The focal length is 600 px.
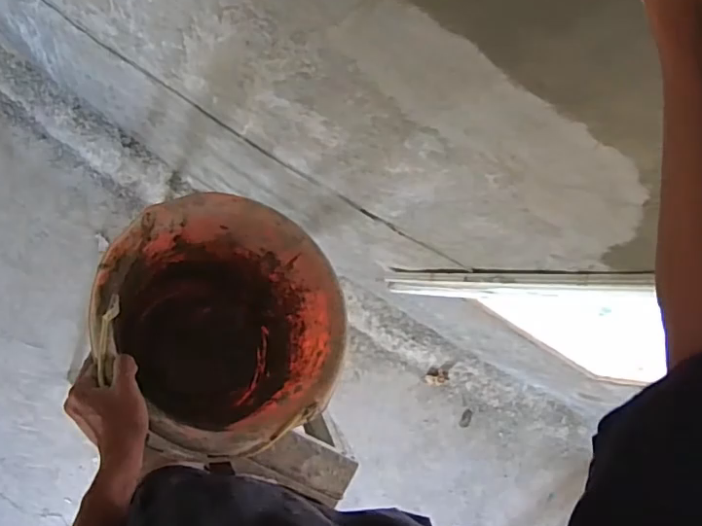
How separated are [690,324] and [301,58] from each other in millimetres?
840

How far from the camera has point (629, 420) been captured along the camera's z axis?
1.260 feet

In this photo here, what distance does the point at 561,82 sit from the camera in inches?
28.60

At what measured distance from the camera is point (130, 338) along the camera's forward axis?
76.9cm

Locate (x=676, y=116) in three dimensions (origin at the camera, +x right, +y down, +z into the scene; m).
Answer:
(0.219, -0.094, 0.353)

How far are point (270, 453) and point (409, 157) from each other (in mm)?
648

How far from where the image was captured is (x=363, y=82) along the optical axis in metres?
1.007

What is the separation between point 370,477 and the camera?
2848 millimetres

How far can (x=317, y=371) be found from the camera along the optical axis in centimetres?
68.9

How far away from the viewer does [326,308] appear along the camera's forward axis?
0.723 metres

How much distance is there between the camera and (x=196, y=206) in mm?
666

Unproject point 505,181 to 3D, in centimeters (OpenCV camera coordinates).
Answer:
(28.4, -14.8, 107.6)

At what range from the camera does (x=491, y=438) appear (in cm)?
306.7

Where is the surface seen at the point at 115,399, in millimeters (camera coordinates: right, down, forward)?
(-225, 135, 537)
